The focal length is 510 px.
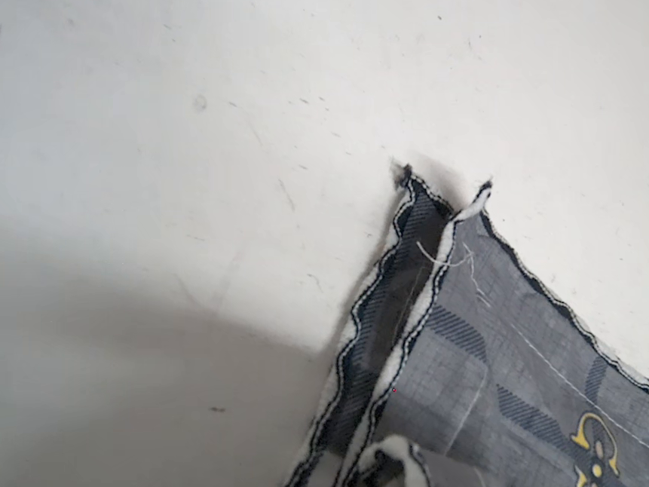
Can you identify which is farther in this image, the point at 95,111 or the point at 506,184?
the point at 506,184

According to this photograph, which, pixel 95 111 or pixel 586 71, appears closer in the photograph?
pixel 95 111

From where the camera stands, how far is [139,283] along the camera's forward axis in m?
0.12

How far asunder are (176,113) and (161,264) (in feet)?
0.12

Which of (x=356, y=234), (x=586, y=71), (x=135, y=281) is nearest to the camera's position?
(x=135, y=281)

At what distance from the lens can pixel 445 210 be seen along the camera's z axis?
169 millimetres

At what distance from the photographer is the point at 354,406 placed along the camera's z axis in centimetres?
13.4

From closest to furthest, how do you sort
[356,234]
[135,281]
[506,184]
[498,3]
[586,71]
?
[135,281] < [356,234] < [506,184] < [498,3] < [586,71]

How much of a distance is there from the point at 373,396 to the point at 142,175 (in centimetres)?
7.8

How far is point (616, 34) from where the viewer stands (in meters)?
0.28

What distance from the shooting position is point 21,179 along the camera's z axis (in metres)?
0.12

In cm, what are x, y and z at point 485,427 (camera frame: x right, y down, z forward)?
(5.0, 5.3, 14.8)

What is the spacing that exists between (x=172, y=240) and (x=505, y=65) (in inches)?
6.24

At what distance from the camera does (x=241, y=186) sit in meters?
0.14

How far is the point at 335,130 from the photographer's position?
0.518ft

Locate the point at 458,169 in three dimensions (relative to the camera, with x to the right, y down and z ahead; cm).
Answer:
(4.9, -2.5, 18.0)

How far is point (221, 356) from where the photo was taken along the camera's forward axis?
12.4 cm

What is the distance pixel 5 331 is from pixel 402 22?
15.1 cm

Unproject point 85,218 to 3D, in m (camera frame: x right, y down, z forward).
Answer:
(-0.051, -0.005, 0.119)

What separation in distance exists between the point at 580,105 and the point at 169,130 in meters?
0.20

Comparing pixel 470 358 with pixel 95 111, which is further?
pixel 470 358

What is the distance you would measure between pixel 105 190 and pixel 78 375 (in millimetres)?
38

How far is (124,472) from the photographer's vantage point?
0.11 metres
